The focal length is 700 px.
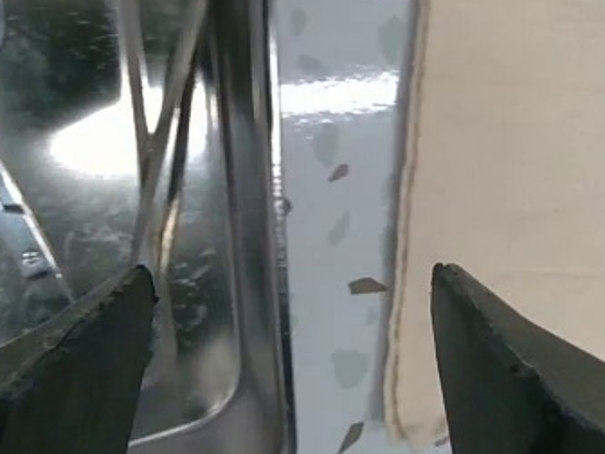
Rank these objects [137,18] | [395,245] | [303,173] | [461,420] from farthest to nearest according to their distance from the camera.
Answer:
[395,245], [303,173], [137,18], [461,420]

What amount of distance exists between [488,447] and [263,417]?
17.1 centimetres

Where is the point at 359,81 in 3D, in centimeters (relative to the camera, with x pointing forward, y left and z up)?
(25.0, -2.1, 5.3)

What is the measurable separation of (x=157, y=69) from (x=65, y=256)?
7.0cm

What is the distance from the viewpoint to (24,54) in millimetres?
207

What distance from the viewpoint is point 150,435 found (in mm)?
281

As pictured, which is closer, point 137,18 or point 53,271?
point 137,18

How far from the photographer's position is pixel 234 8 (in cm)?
20.9

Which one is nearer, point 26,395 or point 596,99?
point 26,395

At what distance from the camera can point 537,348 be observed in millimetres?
98

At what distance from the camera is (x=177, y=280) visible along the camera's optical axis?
0.845 feet

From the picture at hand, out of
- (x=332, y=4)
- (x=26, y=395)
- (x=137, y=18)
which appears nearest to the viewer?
(x=26, y=395)

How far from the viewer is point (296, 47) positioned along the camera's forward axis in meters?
0.24

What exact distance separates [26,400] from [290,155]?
175 mm

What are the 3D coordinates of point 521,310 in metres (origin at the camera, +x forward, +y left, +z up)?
(0.321, -0.100, -0.038)

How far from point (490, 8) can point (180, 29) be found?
11.4 centimetres

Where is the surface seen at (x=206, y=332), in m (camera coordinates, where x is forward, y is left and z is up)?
(0.271, 0.036, -0.039)

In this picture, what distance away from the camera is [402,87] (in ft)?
0.84

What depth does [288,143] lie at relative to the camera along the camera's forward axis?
0.25 m

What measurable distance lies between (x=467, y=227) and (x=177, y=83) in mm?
134

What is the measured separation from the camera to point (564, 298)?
327 mm

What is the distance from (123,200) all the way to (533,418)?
180mm

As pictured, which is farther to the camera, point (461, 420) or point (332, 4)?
point (332, 4)
